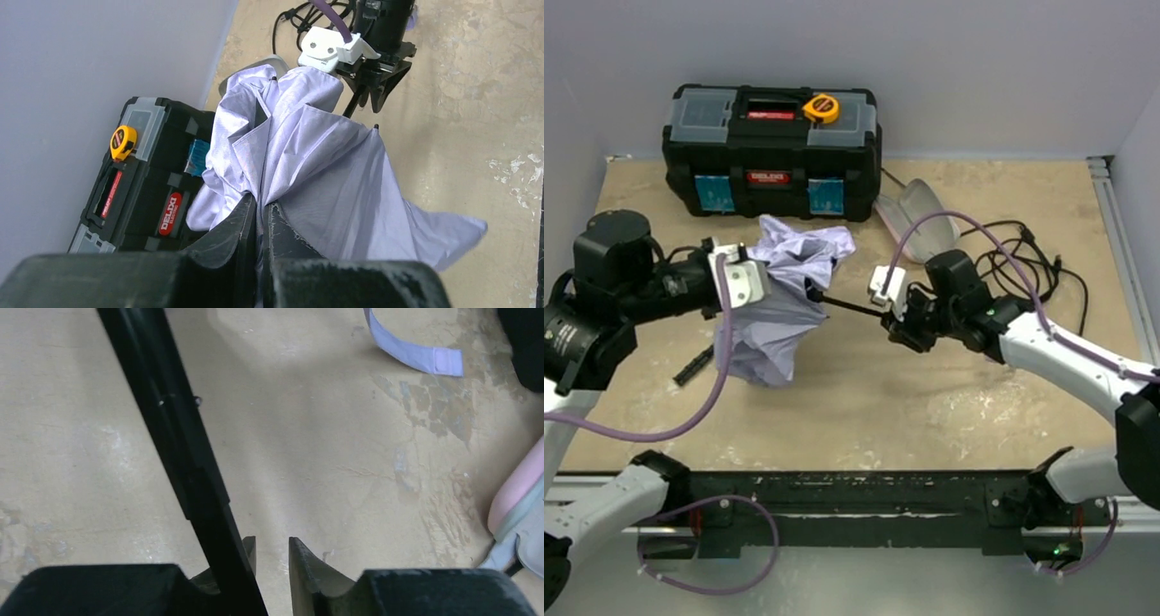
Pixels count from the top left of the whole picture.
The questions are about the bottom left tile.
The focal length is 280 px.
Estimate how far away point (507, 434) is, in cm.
28.6
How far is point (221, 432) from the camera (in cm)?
25.1
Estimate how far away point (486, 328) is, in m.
0.300
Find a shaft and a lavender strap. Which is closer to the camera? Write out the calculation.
Shaft: pixel (186, 462), depth ≈ 5.9 cm
Lavender strap: pixel (410, 350), depth ≈ 28.3 cm
Compare the depths: 5.9 < 28.3
Closer to the camera: shaft
